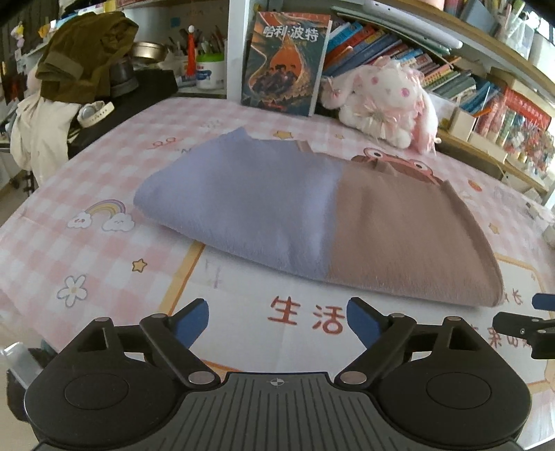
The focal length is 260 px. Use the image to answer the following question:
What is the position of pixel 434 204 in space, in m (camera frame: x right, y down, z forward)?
(0.207, -0.046, 0.297)

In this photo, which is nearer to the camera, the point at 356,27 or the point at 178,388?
the point at 178,388

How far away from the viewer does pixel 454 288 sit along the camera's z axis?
21.0 cm

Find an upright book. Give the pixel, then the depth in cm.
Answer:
(285, 61), 43.7 cm

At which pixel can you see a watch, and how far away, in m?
(93,112), 0.397 m

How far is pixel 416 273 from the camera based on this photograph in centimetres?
22.5

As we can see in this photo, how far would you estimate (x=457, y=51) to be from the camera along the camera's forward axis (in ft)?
1.38

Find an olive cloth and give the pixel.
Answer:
(82, 55)

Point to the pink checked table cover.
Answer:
(104,194)

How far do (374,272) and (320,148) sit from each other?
0.26 m

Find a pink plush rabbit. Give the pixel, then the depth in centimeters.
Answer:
(385,103), 40.9 centimeters

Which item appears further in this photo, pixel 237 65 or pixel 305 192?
pixel 237 65

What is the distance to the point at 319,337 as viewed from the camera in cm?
19.2

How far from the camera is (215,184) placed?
0.26m

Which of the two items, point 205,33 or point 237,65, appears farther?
point 205,33

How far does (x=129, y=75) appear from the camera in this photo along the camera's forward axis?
43.3 cm

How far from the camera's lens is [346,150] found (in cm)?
41.5

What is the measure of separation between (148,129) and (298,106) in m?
0.30

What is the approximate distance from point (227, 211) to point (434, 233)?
0.23m

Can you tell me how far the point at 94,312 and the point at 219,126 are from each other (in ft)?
1.23

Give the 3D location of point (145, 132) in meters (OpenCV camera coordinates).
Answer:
(-0.248, -0.199, 0.410)

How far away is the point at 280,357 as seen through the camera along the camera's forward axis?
0.584 ft
